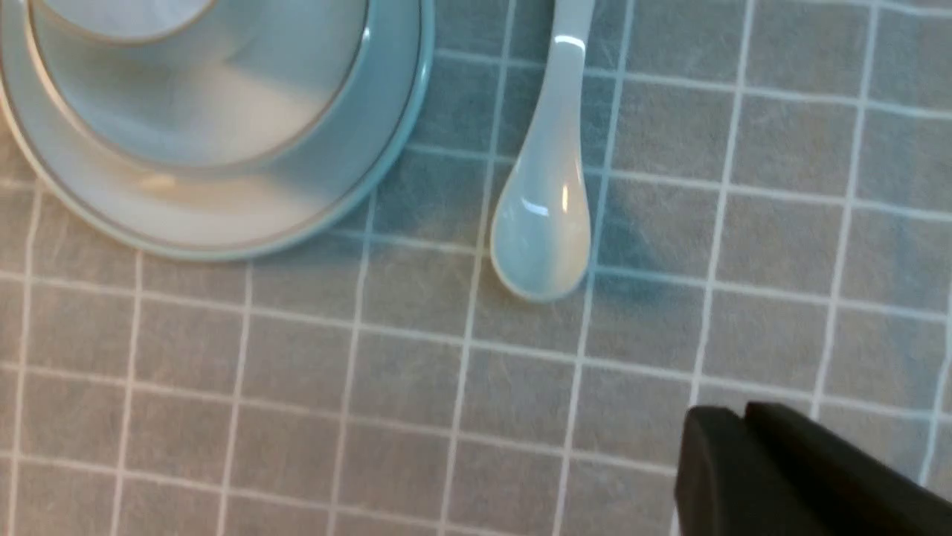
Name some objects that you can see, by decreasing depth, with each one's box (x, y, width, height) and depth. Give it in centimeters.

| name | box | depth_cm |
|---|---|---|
| white plate | [0, 0, 435, 261] | 27.9 |
| white ceramic spoon | [490, 0, 106, 302] | 26.3 |
| white plate | [29, 0, 364, 173] | 25.7 |

